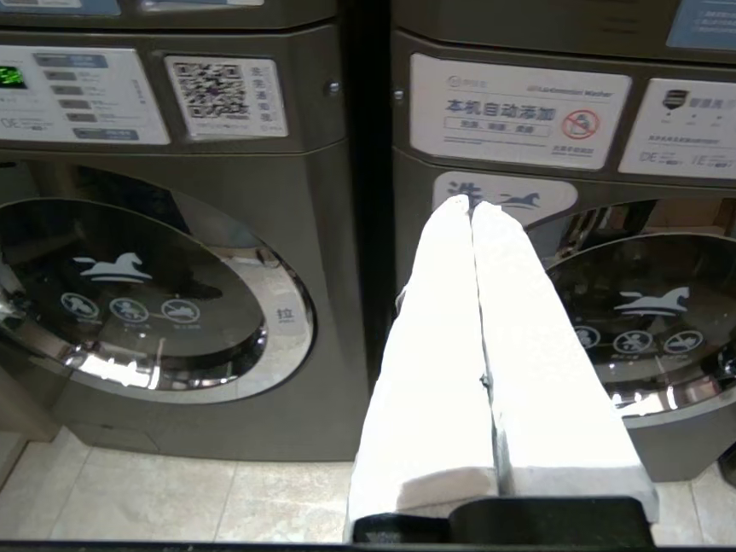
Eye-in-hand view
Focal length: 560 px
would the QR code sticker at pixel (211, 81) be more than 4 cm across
yep
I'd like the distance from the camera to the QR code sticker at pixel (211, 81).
51.7 cm
